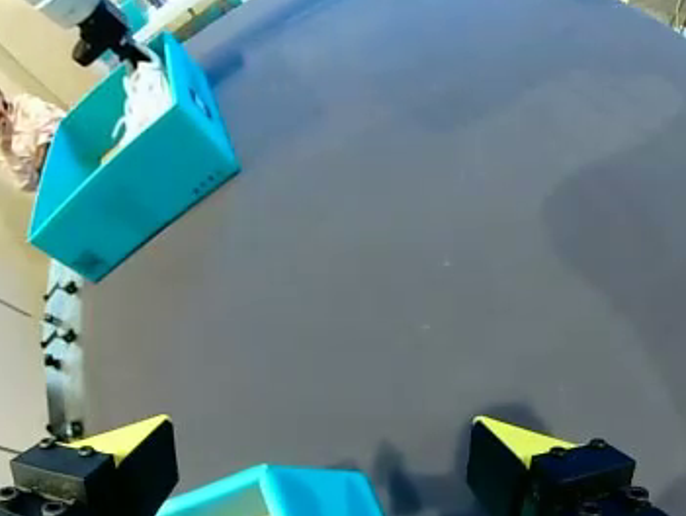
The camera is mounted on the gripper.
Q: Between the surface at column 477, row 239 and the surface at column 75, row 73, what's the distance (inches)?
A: 110.4
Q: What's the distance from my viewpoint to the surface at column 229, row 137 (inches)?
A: 23.5
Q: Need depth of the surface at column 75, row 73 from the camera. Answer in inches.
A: 82.2
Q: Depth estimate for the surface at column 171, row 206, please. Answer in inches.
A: 21.1
